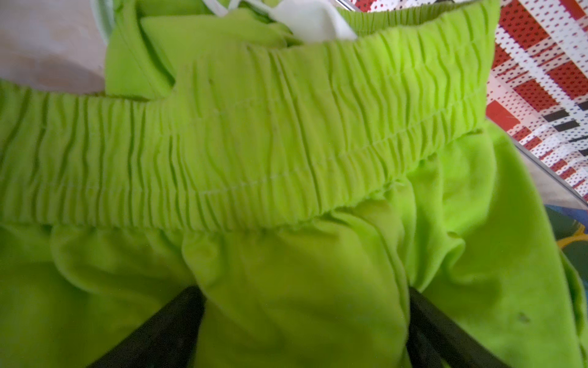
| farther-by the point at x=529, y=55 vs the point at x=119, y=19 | 0.154 m |
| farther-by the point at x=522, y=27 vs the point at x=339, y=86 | 0.170 m |
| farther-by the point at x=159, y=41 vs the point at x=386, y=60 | 0.029 m |
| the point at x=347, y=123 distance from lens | 0.071 m |
